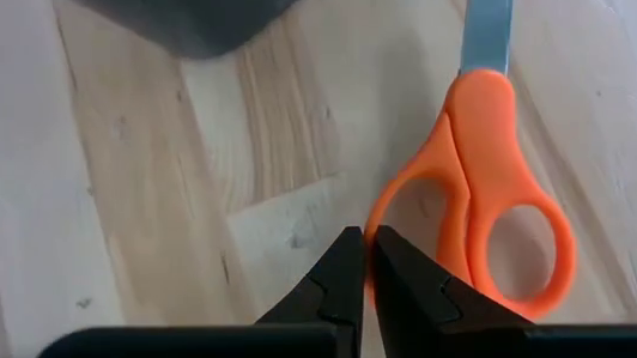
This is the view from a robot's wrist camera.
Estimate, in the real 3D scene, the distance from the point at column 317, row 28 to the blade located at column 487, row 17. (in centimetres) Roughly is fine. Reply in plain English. ~6 centimeters
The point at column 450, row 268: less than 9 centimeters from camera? No
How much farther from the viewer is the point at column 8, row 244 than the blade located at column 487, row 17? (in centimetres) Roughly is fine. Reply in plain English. The point at column 8, row 244 is 4 centimeters farther back.
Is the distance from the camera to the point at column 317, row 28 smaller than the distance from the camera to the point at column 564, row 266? No
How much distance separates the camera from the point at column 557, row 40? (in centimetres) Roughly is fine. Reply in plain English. Around 12 centimeters.
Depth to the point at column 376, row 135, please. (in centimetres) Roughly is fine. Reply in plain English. Somewhere near 13 centimeters.
